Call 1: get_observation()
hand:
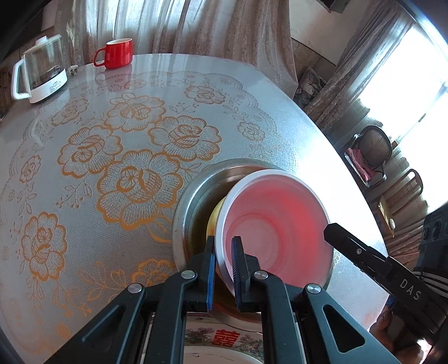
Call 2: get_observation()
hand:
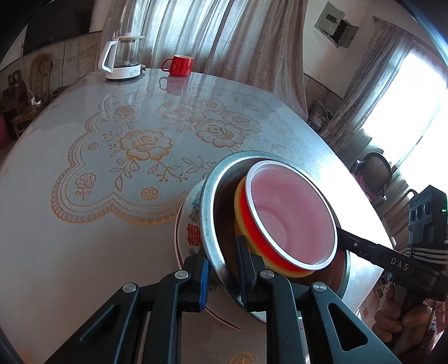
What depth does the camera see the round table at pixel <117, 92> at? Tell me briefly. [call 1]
Estimated at 26.8 centimetres.
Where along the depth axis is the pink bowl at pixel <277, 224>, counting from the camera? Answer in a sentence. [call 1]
I'd estimate 16.6 centimetres.
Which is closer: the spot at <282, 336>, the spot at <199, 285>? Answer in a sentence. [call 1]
The spot at <282, 336> is in front.
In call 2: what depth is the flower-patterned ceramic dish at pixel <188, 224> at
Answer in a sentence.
The flower-patterned ceramic dish at pixel <188, 224> sits about 13.7 centimetres away.
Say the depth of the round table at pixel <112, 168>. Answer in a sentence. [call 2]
The camera is 20.4 centimetres from the round table at pixel <112, 168>.
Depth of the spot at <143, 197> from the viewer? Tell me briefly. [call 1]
18.8 centimetres or so.
